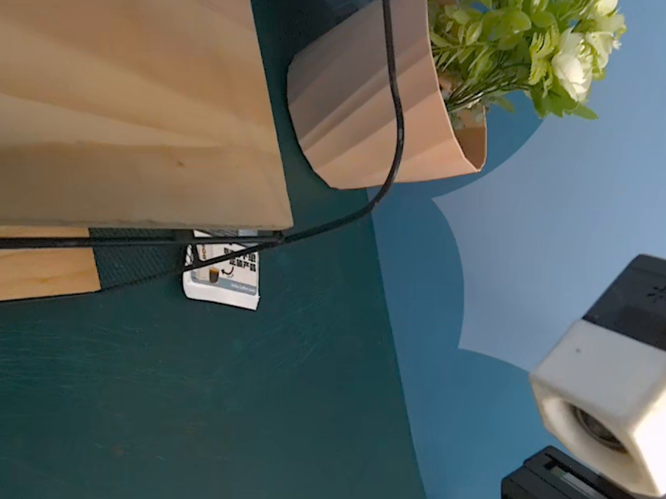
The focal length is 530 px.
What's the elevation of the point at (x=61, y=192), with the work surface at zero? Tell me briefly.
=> It's 6.6 in up.
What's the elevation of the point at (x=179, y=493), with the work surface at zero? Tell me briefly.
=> Its height is 0.0 in.
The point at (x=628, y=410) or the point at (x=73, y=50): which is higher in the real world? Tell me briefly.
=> It's the point at (x=628, y=410).
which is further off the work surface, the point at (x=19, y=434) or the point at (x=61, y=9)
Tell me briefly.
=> The point at (x=61, y=9) is higher.
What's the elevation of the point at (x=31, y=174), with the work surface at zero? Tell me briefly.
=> Its height is 6.6 in.
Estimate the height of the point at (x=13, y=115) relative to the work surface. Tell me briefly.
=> Its height is 6.6 in.
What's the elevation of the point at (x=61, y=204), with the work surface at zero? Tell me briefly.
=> It's 6.6 in up.
